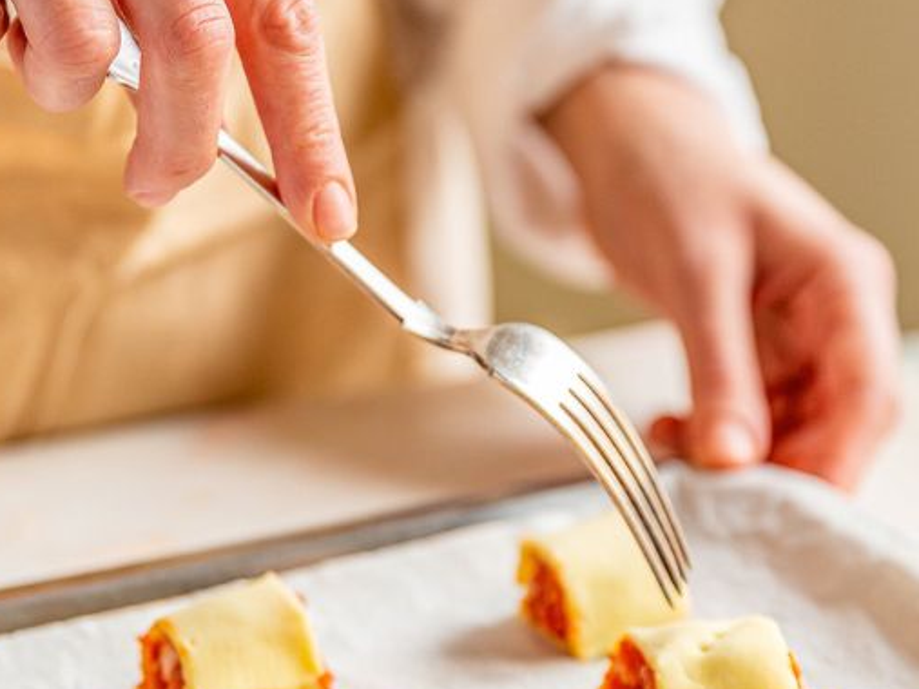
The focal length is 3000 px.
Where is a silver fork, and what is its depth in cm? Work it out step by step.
Position in the image: (508, 368)
Opposite edges: (122, 48), (687, 548)
Span in the image = sqrt((687 - 122)^2 + (548 - 48)^2) = 754 px
Real span ≈ 16.7 cm
Distance = focal length * real span / span in the image = 3000 * 16.7 / 754 = 66.4 cm
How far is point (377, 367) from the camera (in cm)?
90.9
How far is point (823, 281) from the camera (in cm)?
78.2
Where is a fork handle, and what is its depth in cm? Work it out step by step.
Position in the image: (272, 194)
Opposite edges: (120, 53), (432, 332)
Span in the image = sqrt((432 - 120)^2 + (332 - 53)^2) = 419 px
Real span ≈ 8.8 cm
Distance = focal length * real span / span in the image = 3000 * 8.8 / 419 = 63.0 cm
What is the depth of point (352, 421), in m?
0.827
